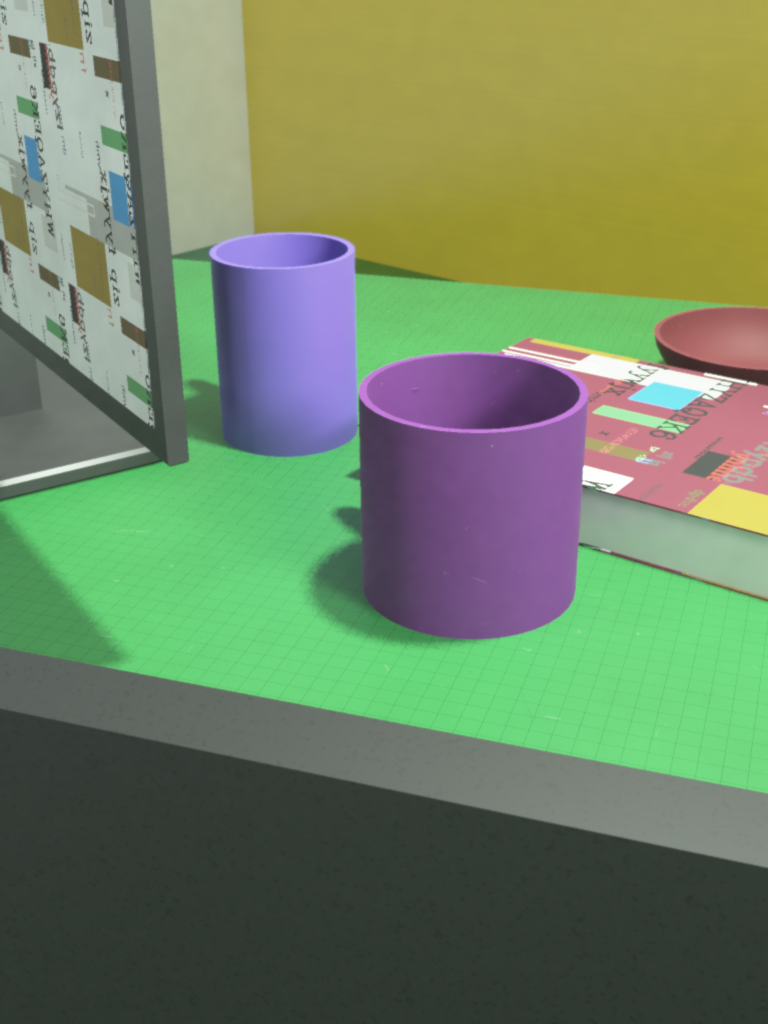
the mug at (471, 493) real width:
8.5 cm
